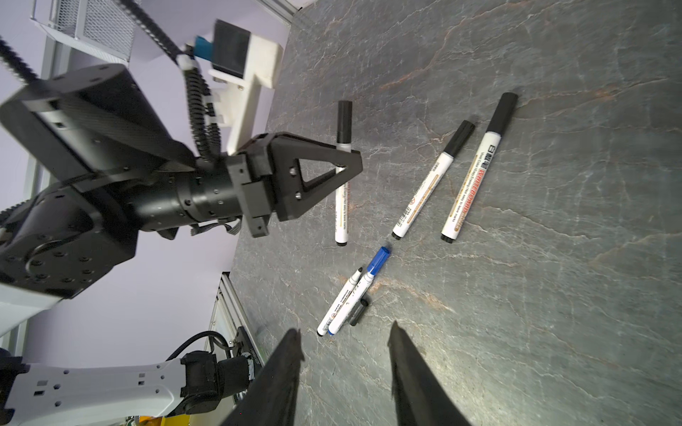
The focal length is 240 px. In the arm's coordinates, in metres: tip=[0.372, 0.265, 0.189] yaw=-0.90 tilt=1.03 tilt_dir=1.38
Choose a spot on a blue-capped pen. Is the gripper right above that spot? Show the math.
Blue-capped pen: pixel (356, 294)
Going straight down, the gripper lands at: (489, 300)
Offset right in the picture ≈ -0.151 m
Offset up in the picture ≈ -0.004 m
Picture right, in the arm's axes = (cos(yaw), sin(yaw)) = (cos(-0.90), sin(-0.90)) = (0.622, -0.783)
Picture up, in the arm's axes = (-sin(yaw), cos(yaw)) = (0.783, 0.622)
Move = offset right · picture right + offset up · picture up = -0.151 · (0.622, -0.783) + (-0.004) · (0.783, 0.622) = (-0.097, 0.116) m
New position = tip + move = (0.372, 0.265) + (-0.097, 0.116) = (0.275, 0.381) m
Distance to move = √((-0.097)² + 0.116²) = 0.151 m
Lined up (within 0.02 m)? 0.151 ≥ 0.02, so no
